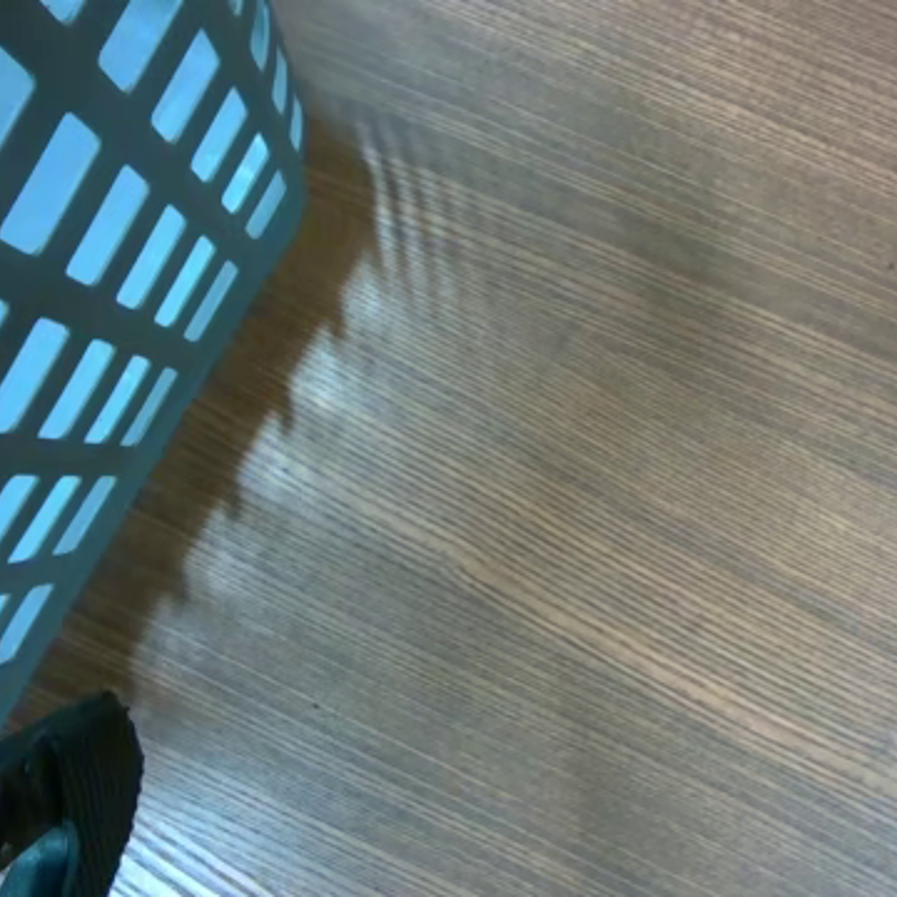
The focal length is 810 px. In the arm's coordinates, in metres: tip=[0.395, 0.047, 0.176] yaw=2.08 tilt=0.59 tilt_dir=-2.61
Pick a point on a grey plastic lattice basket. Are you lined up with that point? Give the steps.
Grey plastic lattice basket: pixel (23, 163)
Going straight down, the gripper lands at: (547, 617)
Gap right in the image ≈ -0.091 m
Gap up in the image ≈ 0.087 m
Image right, in the arm's axes = (cos(yaw), sin(yaw)) = (cos(2.08), sin(2.08)) = (-0.487, 0.873)
Image up, in the arm's axes = (-sin(yaw), cos(yaw)) = (-0.873, -0.487)
Move = gap right × image right + gap up × image up = -0.091 × (-0.487, 0.873) + 0.087 × (-0.873, -0.487) = (-0.032, -0.122) m
Target = tip + move = (0.395, 0.047) + (-0.032, -0.122) = (0.363, -0.075) m
Distance to move = √((-0.032)² + (-0.122)²) = 0.126 m
Lined up (within 0.02 m)? 0.126 ≥ 0.02, so no
